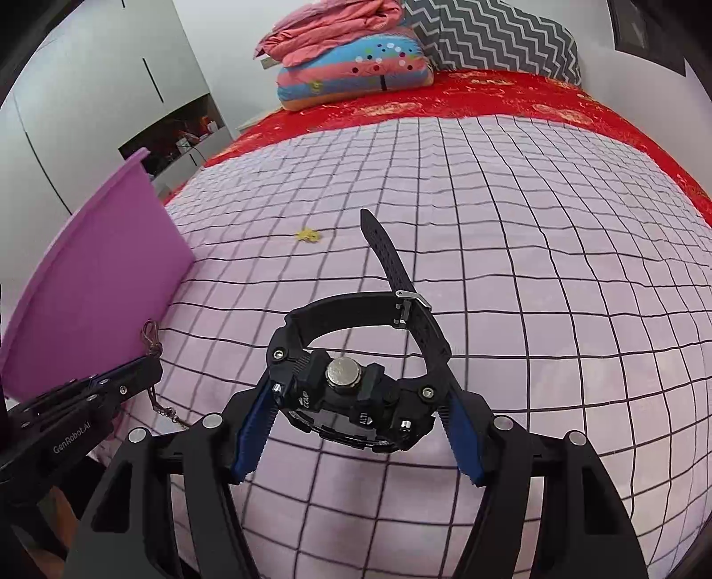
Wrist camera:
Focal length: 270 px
[INFO] pixel (x=167, y=178) → pixel (x=175, y=161) length (m): 0.160
[INFO] pixel (x=329, y=271) distance from lens (m): 0.276
[INFO] which farther pixel (x=260, y=88) or pixel (x=207, y=390): pixel (x=260, y=88)
[INFO] sensor-to-pixel (x=366, y=70) distance (m): 0.743
[INFO] pixel (x=207, y=390) distance from pixel (x=329, y=271) (m): 0.170
